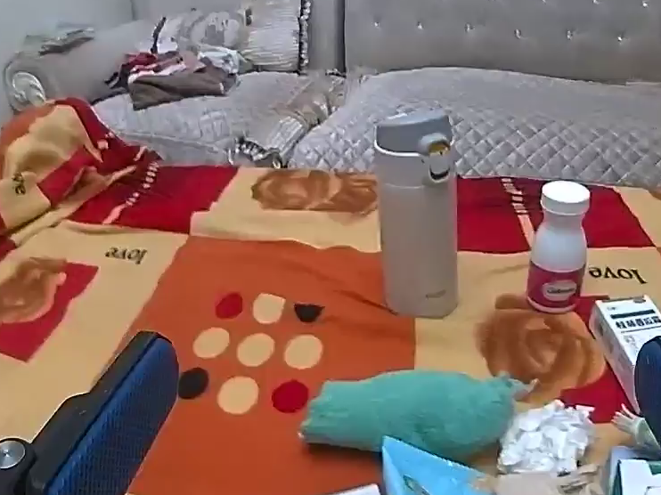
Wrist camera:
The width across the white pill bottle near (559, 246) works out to 47 millimetres.
